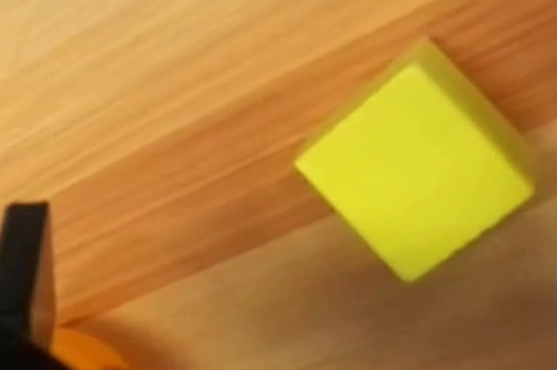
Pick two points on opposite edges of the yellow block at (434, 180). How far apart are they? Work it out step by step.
Physical span ≈ 3.0 cm
Endpoints: (359, 100), (484, 233)
Span in pixels = √((484 − 359)² + (233 − 100)²) = 183 px
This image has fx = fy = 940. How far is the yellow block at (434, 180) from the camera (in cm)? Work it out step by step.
Depth = focal length × physical span / span in pixels = 940 × 3.0 / 183 = 15.4 cm
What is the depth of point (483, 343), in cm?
18.9
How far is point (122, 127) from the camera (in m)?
0.204
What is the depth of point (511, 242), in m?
0.182
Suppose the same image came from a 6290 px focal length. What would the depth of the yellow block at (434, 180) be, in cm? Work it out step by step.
Depth = focal length × physical span / span in pixels = 6290 × 3.0 / 183 = 103.1 cm
